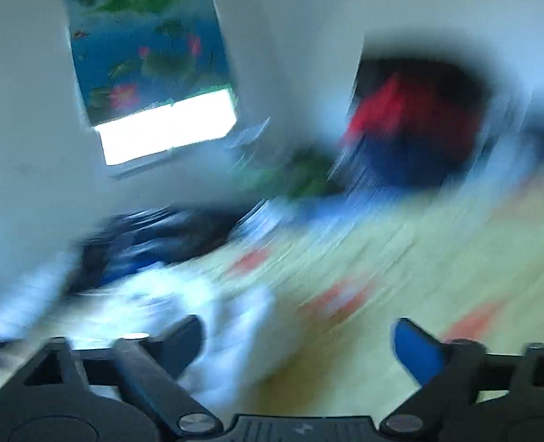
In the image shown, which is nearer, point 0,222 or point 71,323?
point 71,323

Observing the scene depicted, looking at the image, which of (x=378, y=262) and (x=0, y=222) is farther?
(x=0, y=222)

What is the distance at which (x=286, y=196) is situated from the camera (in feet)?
7.781

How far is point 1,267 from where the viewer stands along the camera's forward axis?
1721 mm

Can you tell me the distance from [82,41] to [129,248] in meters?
1.922

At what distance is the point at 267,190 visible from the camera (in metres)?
2.352

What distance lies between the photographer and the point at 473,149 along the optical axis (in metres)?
1.486

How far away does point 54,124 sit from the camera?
193.6 centimetres

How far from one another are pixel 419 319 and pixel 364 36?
2.386 meters

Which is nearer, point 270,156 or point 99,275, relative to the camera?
point 99,275

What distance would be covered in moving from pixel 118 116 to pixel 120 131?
0.104m

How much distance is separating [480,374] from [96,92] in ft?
8.343

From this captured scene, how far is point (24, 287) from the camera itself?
1.179 m

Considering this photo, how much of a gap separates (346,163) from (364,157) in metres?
0.149

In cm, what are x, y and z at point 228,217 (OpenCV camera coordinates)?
(-14.7, -1.1, 119.8)

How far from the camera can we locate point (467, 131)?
58.26 inches

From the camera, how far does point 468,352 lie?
7.7 centimetres

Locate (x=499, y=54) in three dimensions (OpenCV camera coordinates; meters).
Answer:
(1.264, -0.975, 1.543)

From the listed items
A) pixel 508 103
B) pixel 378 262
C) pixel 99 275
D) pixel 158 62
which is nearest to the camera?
pixel 378 262

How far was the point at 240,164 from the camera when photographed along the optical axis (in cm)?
242.9

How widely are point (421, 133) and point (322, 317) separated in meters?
1.299

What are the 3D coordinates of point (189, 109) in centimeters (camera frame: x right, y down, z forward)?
(-63.0, -83.2, 251.3)

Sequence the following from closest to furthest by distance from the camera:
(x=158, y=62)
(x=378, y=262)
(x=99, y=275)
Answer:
(x=378, y=262) → (x=99, y=275) → (x=158, y=62)
